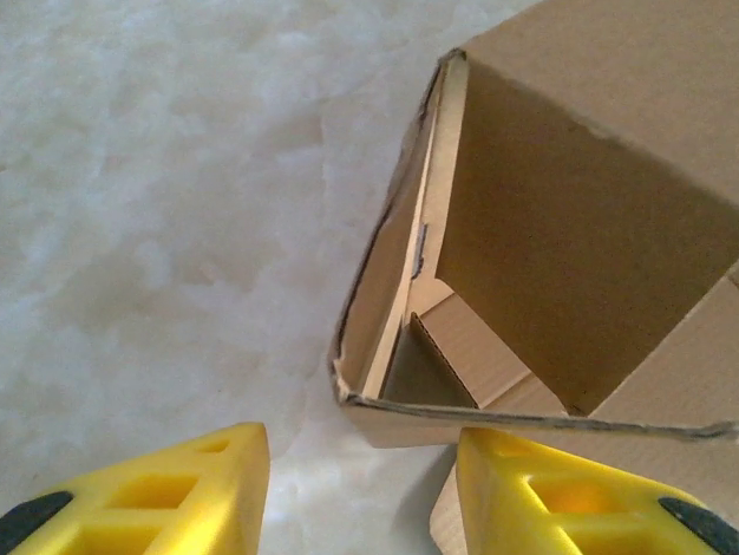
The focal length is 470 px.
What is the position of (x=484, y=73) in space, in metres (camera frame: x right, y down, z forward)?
(0.017, -0.031, 0.071)

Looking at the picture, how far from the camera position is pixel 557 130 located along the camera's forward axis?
6.7cm

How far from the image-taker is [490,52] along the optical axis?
71mm

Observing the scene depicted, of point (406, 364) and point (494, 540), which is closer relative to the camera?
point (494, 540)

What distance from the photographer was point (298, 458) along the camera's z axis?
191 mm

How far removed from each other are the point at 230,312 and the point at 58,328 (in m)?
0.077

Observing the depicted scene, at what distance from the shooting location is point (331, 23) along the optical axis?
0.283 meters

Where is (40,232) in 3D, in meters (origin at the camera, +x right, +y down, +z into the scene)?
(-0.160, -0.022, 0.220)

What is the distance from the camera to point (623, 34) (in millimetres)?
70

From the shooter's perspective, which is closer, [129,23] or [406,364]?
[406,364]

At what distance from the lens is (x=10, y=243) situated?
0.711 feet

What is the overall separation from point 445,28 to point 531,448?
0.907 feet

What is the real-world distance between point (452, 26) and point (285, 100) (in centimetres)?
11.8

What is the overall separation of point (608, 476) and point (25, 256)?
0.250 metres

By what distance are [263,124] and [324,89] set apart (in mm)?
41

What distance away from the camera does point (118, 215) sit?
22.6 centimetres

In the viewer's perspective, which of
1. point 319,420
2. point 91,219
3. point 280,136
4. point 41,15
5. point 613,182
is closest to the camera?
point 613,182

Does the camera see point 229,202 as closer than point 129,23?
Yes

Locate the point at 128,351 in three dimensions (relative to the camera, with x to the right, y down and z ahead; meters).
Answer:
(-0.107, 0.033, 0.202)

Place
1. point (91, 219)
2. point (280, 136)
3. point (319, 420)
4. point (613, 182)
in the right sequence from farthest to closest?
point (280, 136)
point (91, 219)
point (319, 420)
point (613, 182)

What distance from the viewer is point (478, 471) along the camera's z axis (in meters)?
0.078

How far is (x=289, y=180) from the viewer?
23.9 cm

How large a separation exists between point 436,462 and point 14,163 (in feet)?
0.832
